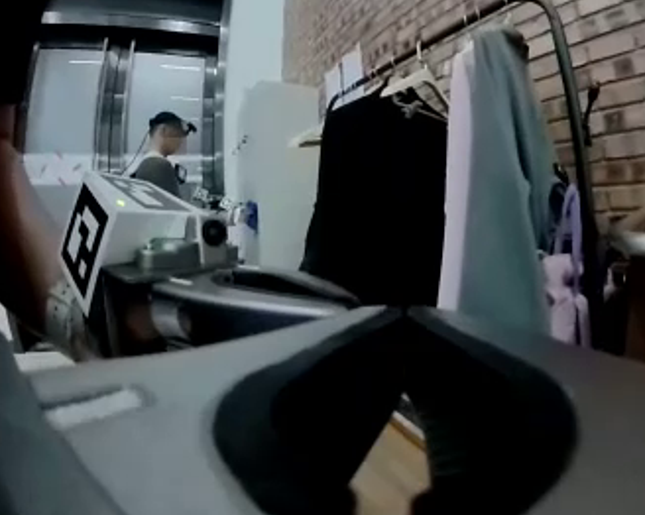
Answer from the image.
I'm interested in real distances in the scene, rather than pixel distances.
Euclidean pixel (x=227, y=136)–pixel (x=567, y=333) - 2.71 m
sensor-to-pixel (x=264, y=8) distance - 2.29 m
pixel (x=301, y=81) or pixel (x=227, y=136) farther away - pixel (x=227, y=136)
pixel (x=596, y=38) depth (from camera) - 0.36 m
